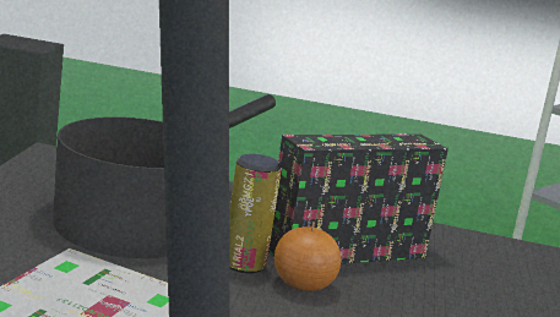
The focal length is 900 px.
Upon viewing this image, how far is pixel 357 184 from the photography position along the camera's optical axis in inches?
43.45

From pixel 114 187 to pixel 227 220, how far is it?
458mm

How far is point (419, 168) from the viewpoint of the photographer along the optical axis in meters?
1.14

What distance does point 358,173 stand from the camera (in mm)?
1099

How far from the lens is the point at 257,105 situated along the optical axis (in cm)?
127.6

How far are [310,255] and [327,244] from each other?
0.086 feet

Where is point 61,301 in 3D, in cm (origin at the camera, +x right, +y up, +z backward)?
(-22.8, -15.1, -92.9)

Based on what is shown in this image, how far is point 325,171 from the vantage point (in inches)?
42.36

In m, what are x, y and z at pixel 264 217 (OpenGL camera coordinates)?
(-0.019, -0.068, -1.044)

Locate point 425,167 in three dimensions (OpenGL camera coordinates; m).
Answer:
(0.180, -0.010, -1.143)

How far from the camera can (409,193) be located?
3.761 feet

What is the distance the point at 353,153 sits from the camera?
108.5 centimetres

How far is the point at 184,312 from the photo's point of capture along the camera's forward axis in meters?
0.61

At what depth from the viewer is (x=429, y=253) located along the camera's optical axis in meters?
1.21
